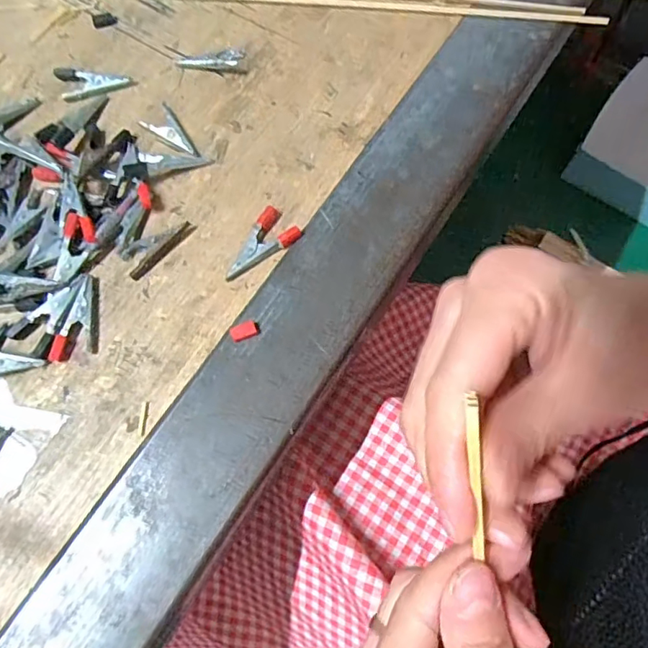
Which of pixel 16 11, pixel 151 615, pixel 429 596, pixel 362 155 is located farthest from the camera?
pixel 16 11

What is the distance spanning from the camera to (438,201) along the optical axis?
0.292 meters

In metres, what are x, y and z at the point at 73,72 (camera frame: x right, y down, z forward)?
(-0.153, -0.154, 0.318)

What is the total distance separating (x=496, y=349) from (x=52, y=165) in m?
0.262

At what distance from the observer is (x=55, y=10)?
34.1 centimetres

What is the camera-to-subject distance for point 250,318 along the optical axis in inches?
10.63

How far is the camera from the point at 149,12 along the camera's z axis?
0.340 m

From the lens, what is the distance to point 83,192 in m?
0.289

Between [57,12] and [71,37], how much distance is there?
0.079 ft

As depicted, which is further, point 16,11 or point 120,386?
point 16,11

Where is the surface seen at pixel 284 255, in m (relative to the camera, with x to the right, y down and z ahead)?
(-0.022, -0.037, 0.282)

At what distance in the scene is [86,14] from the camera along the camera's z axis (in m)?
0.338

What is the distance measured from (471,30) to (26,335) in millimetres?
320

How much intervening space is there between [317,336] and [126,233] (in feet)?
0.386

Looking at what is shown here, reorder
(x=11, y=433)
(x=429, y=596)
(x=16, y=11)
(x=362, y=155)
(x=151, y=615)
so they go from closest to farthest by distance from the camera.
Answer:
(x=429, y=596)
(x=151, y=615)
(x=11, y=433)
(x=362, y=155)
(x=16, y=11)

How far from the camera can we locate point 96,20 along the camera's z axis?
0.335 m

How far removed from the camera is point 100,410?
258 mm

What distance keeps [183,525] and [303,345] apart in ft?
0.329

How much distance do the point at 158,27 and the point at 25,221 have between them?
0.156 m

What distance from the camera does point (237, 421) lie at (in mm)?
252

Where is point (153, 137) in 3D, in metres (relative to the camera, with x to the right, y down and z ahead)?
(-0.100, -0.110, 0.306)

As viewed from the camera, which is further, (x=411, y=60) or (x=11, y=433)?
(x=411, y=60)
